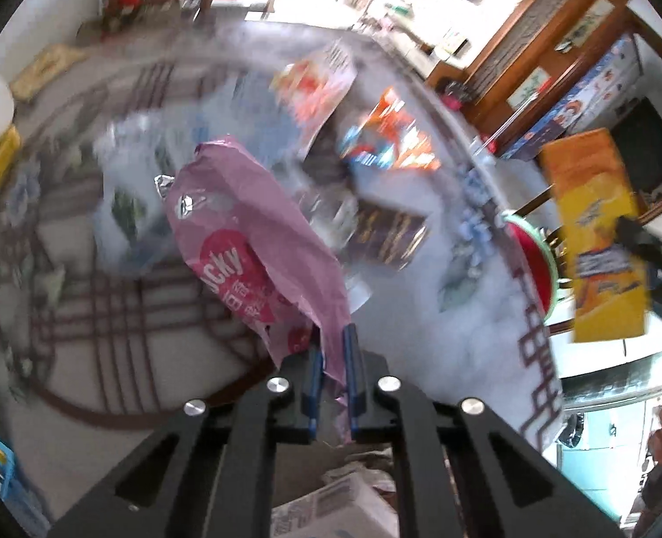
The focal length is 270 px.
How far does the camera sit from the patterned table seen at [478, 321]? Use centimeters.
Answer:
I'd estimate 24.4 cm.
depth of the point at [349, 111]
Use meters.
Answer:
Close to 0.300 m.
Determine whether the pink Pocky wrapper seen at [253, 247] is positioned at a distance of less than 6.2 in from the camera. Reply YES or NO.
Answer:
YES
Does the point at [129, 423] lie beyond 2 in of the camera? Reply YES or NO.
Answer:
YES
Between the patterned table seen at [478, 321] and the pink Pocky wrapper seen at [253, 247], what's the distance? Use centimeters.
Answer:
Close to 23.7 cm.
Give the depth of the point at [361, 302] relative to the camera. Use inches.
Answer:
6.9 in.
